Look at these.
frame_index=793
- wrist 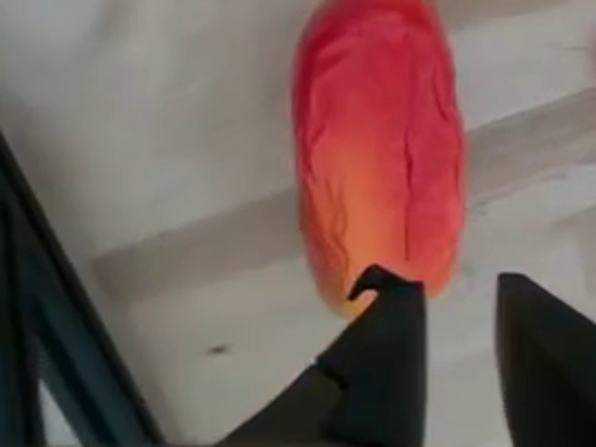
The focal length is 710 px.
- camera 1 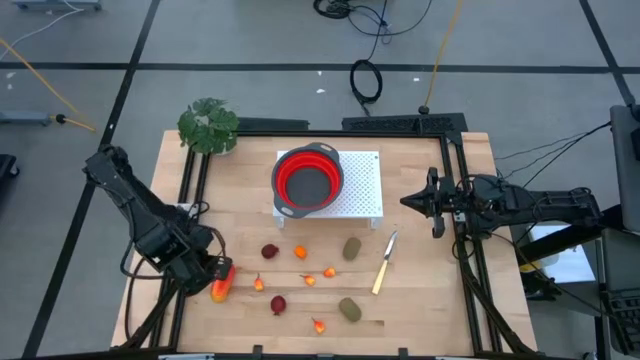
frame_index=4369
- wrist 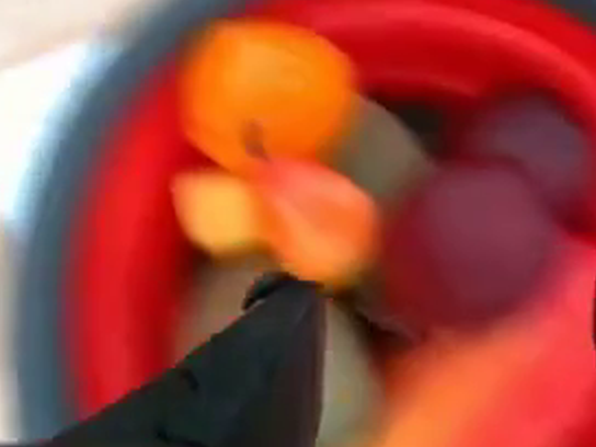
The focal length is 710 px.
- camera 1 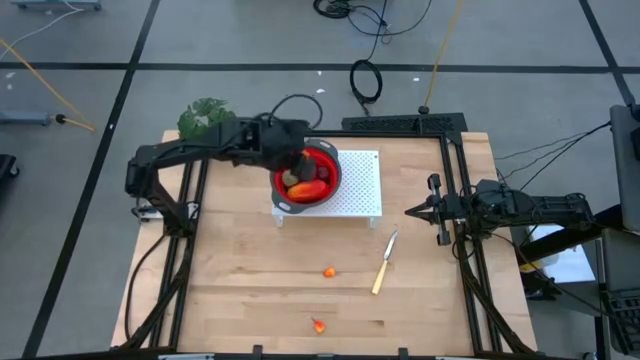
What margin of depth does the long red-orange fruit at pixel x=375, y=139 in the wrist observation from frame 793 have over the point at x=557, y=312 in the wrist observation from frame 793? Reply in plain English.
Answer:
I'd say 0.120 m.
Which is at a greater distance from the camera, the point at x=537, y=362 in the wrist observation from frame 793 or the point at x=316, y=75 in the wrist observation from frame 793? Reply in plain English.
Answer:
The point at x=316, y=75 in the wrist observation from frame 793 lies farther out.
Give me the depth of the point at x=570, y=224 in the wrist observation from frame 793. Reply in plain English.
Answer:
Looks like 0.276 m.
